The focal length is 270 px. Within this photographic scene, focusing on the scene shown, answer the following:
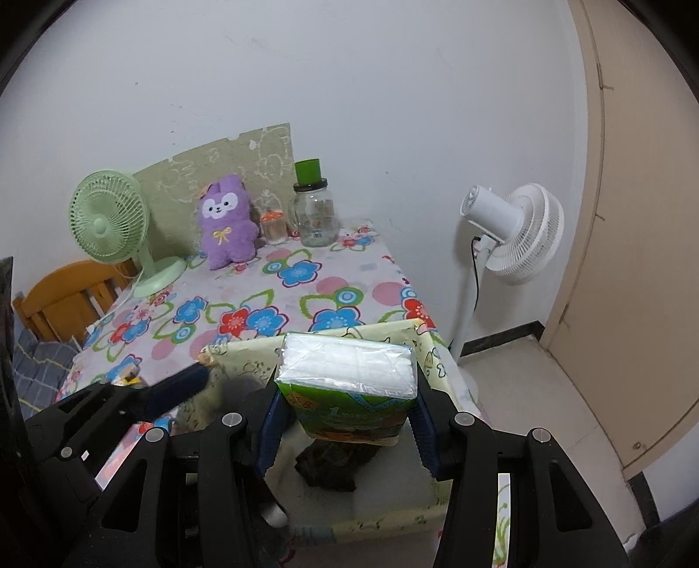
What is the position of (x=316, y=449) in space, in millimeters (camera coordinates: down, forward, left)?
(119, 189, 24)

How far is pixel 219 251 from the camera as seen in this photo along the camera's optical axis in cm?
55.0

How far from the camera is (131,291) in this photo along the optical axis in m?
0.52

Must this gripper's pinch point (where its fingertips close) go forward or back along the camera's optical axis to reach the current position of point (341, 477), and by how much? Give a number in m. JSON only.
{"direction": "forward", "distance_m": 0.051}

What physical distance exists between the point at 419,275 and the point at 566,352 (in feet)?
2.95

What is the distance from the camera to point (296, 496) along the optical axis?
0.606ft

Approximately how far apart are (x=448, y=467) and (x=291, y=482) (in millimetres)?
192

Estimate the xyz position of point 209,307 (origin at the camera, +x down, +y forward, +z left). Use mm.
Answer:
(15, 445, 250)

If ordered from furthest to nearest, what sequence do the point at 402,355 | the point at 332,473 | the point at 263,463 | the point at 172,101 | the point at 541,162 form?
the point at 541,162, the point at 172,101, the point at 332,473, the point at 402,355, the point at 263,463

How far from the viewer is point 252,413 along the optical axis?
0.268 ft

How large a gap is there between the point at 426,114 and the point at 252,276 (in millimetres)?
595

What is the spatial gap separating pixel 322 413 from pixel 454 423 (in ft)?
0.18

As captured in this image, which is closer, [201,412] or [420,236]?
[201,412]

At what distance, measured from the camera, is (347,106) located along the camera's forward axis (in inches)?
21.05

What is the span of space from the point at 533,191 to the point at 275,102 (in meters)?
0.68

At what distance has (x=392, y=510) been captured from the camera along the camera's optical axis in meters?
0.17

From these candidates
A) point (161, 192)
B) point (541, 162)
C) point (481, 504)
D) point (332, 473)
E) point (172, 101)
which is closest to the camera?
point (481, 504)

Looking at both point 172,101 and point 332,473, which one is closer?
point 332,473

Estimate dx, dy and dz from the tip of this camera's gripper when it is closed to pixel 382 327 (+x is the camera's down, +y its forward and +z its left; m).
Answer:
(-0.013, 0.090, -0.028)

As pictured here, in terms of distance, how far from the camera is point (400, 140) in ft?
1.97

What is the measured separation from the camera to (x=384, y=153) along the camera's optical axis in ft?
2.03

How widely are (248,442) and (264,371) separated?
0.17 meters

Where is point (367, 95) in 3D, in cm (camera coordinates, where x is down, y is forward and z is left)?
(-50.2, 52.3, -5.0)

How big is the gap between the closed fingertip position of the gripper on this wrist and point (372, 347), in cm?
3.4

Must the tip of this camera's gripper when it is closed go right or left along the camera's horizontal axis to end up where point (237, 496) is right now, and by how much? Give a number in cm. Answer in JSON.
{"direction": "left", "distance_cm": 2.8}

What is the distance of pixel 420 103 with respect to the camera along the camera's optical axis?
1.784ft
